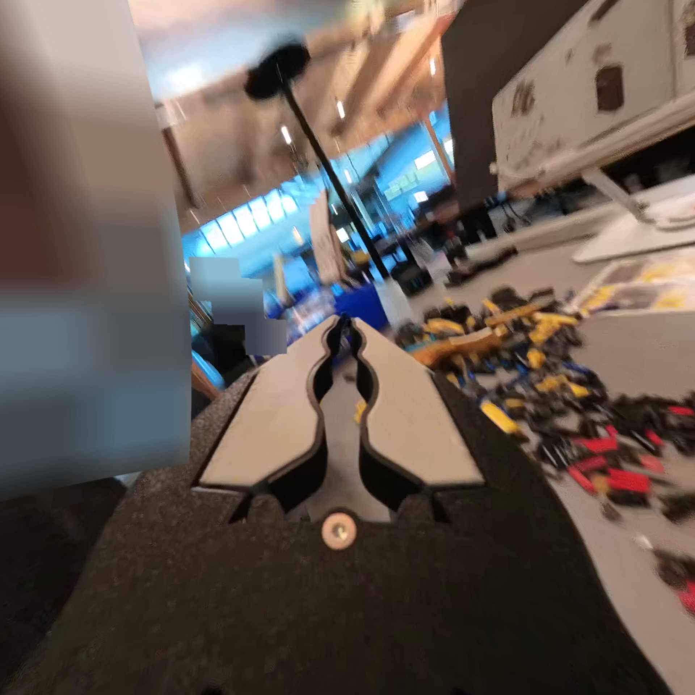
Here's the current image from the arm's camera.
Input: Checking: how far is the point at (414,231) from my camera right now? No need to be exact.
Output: ~275 cm
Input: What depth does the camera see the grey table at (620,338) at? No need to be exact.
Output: ~25 cm
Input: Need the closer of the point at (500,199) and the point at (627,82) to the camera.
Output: the point at (627,82)
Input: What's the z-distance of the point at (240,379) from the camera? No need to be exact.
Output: ~9 cm
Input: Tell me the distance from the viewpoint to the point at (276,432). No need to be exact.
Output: ~8 cm
